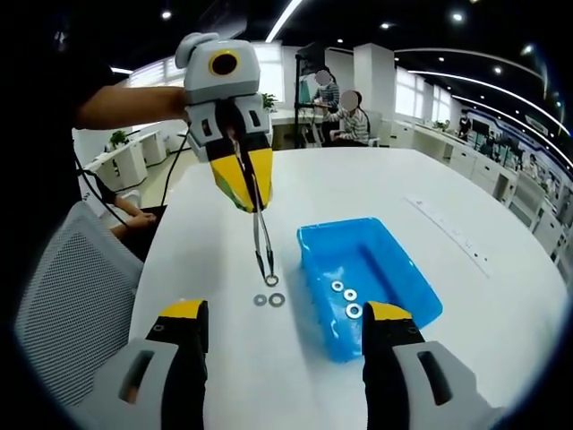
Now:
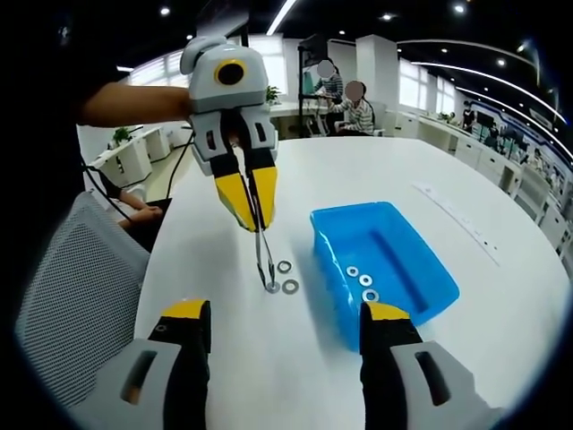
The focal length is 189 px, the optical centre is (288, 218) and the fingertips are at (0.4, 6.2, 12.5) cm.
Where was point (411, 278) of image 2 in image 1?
[396, 292]
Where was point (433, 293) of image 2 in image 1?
[417, 308]
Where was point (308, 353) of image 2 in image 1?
[294, 365]
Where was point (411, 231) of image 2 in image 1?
[397, 247]
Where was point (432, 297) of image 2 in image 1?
[416, 312]
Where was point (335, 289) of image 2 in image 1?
[320, 303]
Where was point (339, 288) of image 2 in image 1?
[324, 302]
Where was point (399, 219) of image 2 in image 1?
[386, 235]
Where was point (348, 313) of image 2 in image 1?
[332, 327]
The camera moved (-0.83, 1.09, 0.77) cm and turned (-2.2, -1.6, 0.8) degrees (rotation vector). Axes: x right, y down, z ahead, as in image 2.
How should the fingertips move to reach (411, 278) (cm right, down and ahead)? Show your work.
In image 1: (396, 292)
Lens distortion: too large to triangulate
Depth ≈ 19.3 cm
Right of the camera ≈ 15.5 cm
Down from the camera ≈ 7.5 cm
From the fingertips = (right, down, depth) − fingertips = (15.5, 7.5, 19.3) − (0.4, 6.2, 12.5) = (15.1, 1.3, 6.8) cm
Between the fingers? no
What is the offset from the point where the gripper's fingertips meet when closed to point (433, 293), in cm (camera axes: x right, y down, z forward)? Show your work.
In image 1: (417, 308)
Lens distortion: too large to triangulate
Depth ≈ 15.3 cm
Right of the camera ≈ 16.3 cm
Down from the camera ≈ 8.4 cm
From the fingertips = (right, down, depth) − fingertips = (16.3, 8.4, 15.3) − (0.4, 6.2, 12.5) = (15.9, 2.2, 2.8) cm
Between the fingers? no
